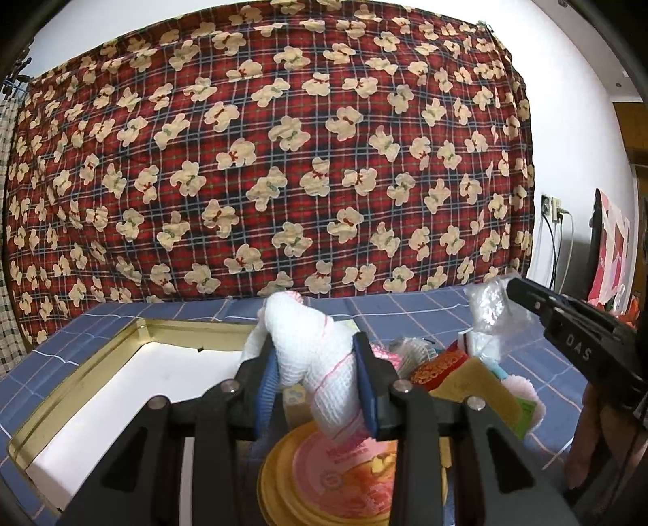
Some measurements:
The spot at (206, 341) or the spot at (301, 86), farther from camera? Answer: the spot at (301, 86)
Quick one: depth of the spot at (418, 75)? Roughly is fine. Answer: approx. 0.38 meters
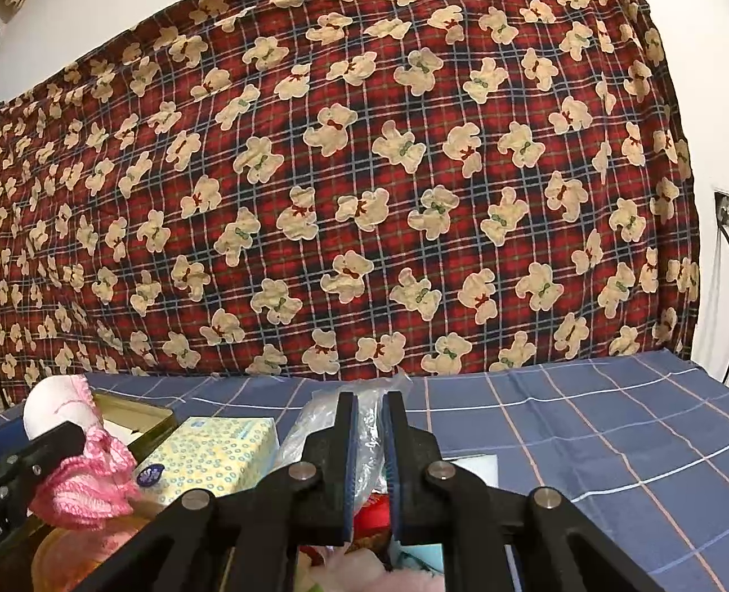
The spot at (628, 127) or the spot at (99, 451), farther from camera? Answer: the spot at (628, 127)
Quick one: depth of the spot at (558, 363)? Roughly is fine. Answer: approx. 0.47 meters
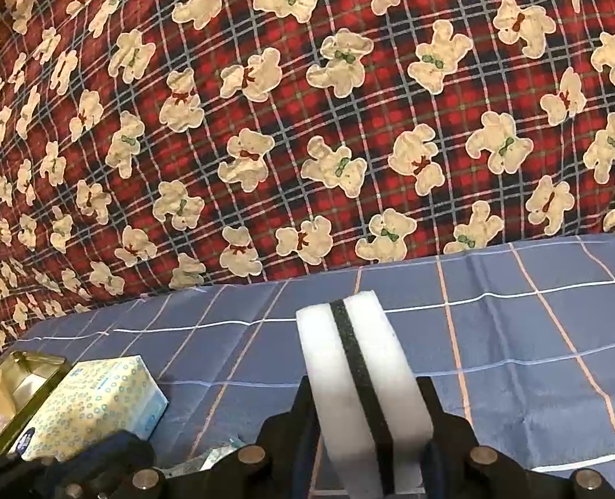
The spot at (237, 277) or the spot at (187, 105), farther from camera? Answer: the spot at (237, 277)
Quick one: depth of the spot at (545, 55)? Roughly is fine. Answer: approx. 0.28 meters
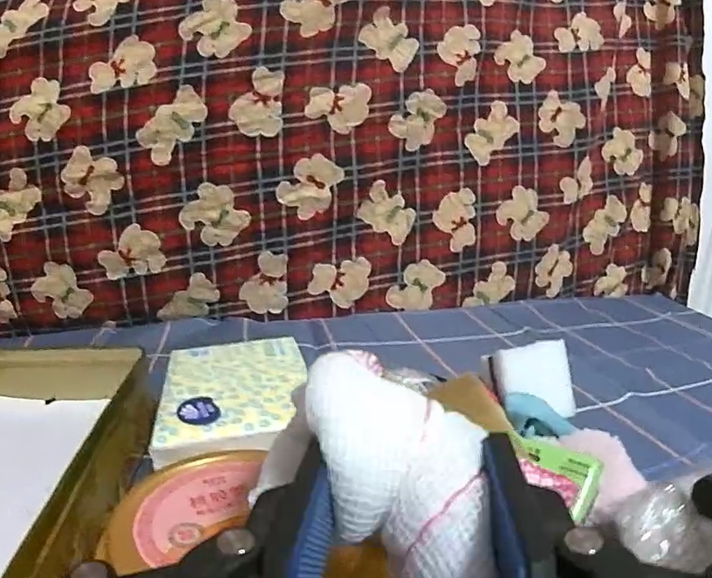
The spot at (144, 365) or the spot at (87, 457), farther from camera? Answer: the spot at (144, 365)
Quick one: depth of the spot at (518, 426)? Roughly is fine. Answer: approx. 0.26 meters
